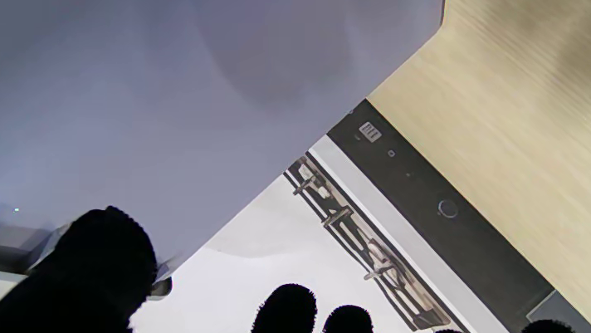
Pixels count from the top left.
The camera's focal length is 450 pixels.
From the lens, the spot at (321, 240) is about 55 centimetres away.
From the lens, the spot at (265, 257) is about 54 centimetres away.
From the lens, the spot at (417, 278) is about 53 centimetres away.
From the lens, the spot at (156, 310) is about 51 centimetres away.
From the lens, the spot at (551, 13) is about 22 centimetres away.
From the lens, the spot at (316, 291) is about 52 centimetres away.
